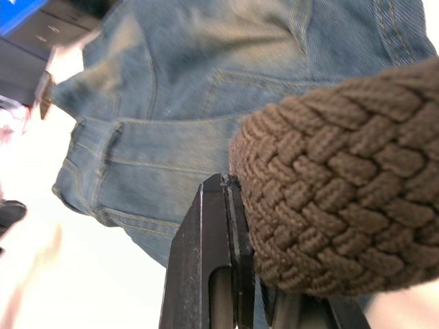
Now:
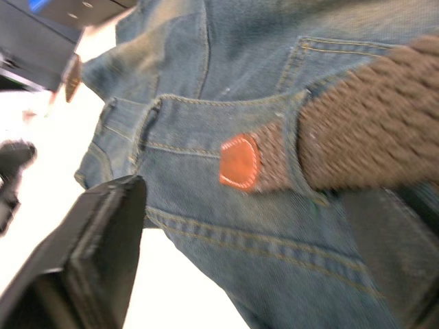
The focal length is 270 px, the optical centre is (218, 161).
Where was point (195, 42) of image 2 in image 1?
[145, 71]
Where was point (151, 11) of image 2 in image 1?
[112, 36]
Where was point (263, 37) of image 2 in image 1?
[192, 68]
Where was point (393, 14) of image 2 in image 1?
[271, 55]
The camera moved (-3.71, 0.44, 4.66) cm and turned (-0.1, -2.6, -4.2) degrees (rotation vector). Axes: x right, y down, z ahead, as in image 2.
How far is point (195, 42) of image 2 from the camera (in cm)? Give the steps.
Match in image 1: (145, 71)
Lens distortion: small
With the camera's turn undone = (145, 71) rotated by (0.1, 2.6, 4.2) degrees = (165, 67)
Parallax in x = 165 − 195 = -30 px
Pixels from centre = 165 − 218 = -53 px
Depth = (focal length × move right − pixels from centre × move ahead) / parallax = (270 × (-3.71) − (-53) × 4.66) / (-30) = (-1001.7 − (-246.98)) / (-30) = -754.72 / (-30) = 25.2 cm
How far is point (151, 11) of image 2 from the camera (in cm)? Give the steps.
Match in image 1: (112, 36)
Lens distortion: small
With the camera's turn undone = (112, 36) rotated by (0.1, 2.6, 4.2) degrees = (135, 31)
Parallax in y = 31 − 11 = 20 px
Pixels from centre = 31 − 161 = -130 px
Depth = (focal length × move down − pixels from centre × move ahead) / parallax = (270 × 0.44 − (-130) × 4.66) / 20 = (118.8 − (-605.8)) / 20 = 724.6 / 20 = 36.2 cm
